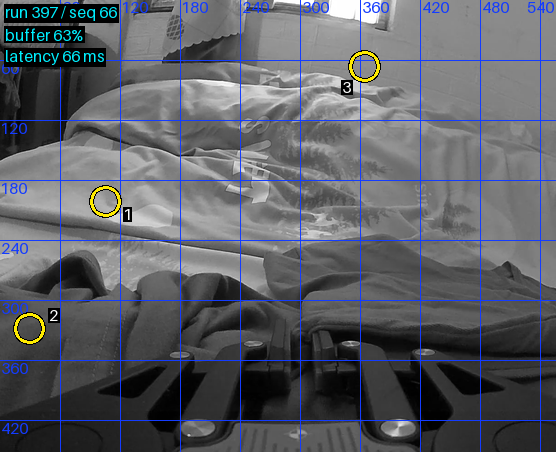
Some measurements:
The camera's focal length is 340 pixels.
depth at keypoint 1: 47.2 cm
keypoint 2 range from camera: 10.7 cm
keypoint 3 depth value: 103.2 cm
